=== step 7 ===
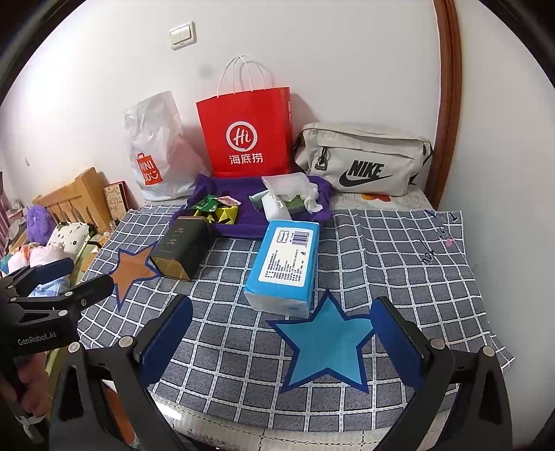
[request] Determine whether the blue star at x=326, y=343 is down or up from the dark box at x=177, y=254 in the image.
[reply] down
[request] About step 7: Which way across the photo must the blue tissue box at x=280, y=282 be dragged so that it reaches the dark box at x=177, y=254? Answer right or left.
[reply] left
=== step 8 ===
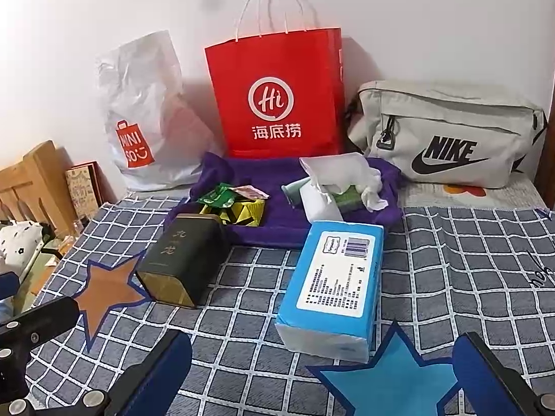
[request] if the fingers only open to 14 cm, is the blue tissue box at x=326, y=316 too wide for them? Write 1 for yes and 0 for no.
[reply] 0
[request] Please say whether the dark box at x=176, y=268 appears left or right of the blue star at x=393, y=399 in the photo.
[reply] left
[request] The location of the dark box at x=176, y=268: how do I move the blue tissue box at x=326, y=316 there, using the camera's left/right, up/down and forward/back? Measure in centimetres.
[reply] 17.6 cm left; 3.9 cm up; 5.5 cm forward
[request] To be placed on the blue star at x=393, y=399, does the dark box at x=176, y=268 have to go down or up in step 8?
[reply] down
